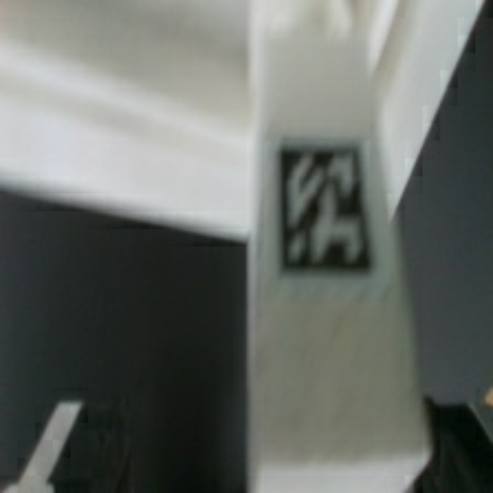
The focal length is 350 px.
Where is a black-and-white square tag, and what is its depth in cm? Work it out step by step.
Pixel: (322, 203)
Edge pixels: (283, 209), (364, 206)
Span in the image = sqrt((364 - 283)^2 + (209 - 206)^2) = 81 px
Physical span ≈ 1.9 cm
Depth = focal length * physical span / span in the image = 350 * 1.9 / 81 = 8.2 cm
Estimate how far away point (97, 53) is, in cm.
12.3
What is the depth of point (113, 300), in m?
0.201
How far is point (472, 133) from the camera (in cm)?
16.9
